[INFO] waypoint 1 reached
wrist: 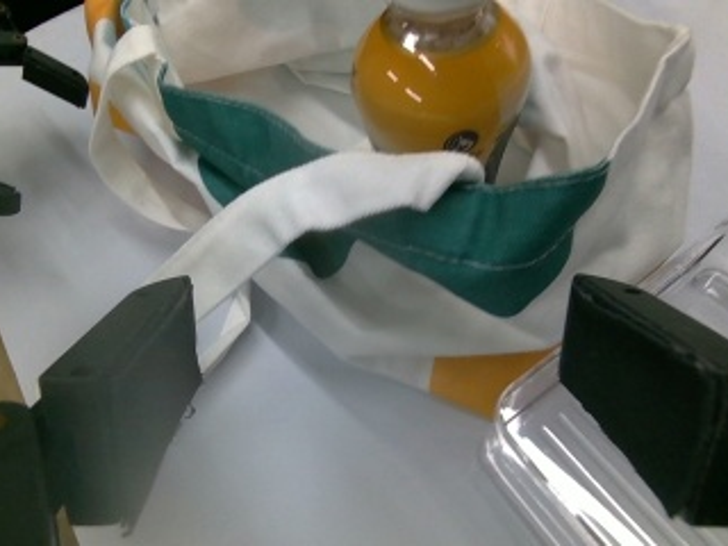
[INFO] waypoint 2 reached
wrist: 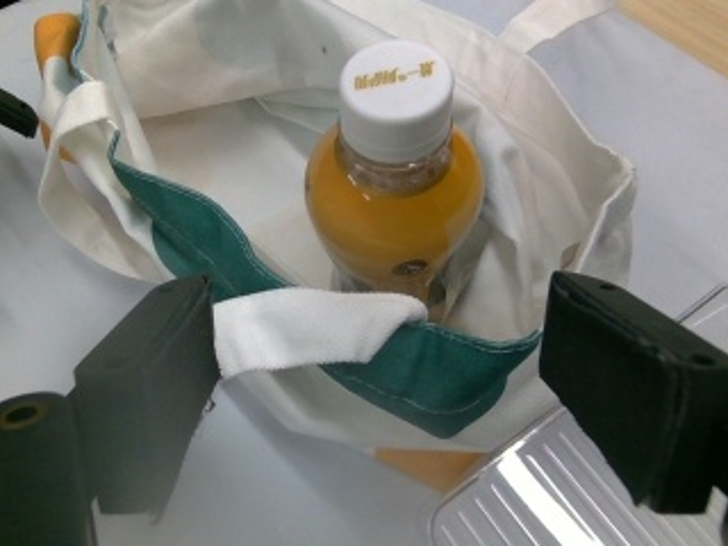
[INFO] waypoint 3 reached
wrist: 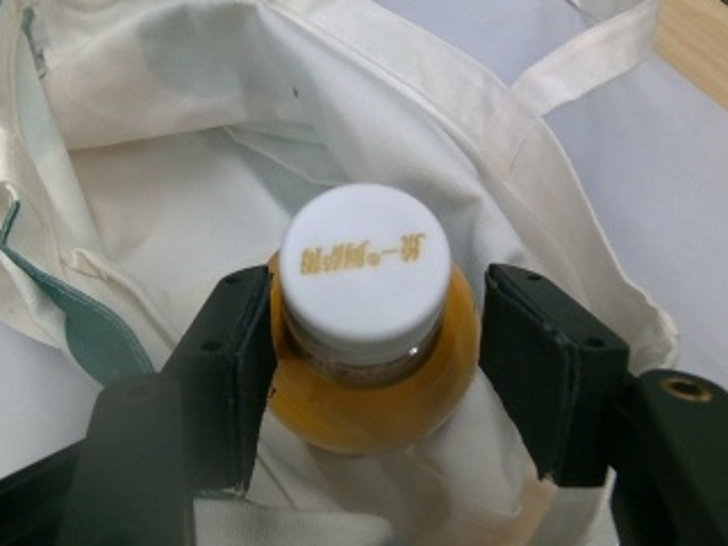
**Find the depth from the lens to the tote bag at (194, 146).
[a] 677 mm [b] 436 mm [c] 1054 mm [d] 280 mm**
[d]

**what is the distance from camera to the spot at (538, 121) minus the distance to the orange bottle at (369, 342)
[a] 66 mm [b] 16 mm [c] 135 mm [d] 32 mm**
[c]

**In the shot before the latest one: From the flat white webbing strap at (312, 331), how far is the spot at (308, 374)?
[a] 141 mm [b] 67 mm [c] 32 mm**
[b]

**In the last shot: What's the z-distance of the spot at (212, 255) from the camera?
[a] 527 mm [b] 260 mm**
[b]

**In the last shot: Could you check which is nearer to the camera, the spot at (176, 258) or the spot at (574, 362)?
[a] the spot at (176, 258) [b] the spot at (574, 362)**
[b]

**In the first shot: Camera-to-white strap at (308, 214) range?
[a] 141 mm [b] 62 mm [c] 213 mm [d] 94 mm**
[a]

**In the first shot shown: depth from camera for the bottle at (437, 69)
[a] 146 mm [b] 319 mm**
[a]

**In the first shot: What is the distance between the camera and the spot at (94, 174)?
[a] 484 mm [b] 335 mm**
[b]

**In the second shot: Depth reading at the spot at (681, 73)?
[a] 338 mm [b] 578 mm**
[a]

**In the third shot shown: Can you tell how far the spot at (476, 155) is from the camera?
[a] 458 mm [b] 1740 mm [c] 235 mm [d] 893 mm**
[c]

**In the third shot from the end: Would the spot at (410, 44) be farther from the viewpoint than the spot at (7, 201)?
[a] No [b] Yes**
[a]

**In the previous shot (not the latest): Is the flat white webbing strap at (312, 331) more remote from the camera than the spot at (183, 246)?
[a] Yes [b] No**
[b]

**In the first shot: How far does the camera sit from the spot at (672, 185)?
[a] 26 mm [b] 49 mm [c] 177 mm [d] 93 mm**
[c]

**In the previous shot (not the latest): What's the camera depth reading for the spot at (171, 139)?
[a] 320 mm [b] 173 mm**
[a]

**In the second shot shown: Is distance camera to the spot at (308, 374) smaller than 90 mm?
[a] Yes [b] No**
[b]

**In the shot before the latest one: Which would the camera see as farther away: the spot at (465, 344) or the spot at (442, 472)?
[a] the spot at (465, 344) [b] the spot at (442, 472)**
[b]

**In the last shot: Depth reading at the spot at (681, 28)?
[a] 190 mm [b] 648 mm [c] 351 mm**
[c]

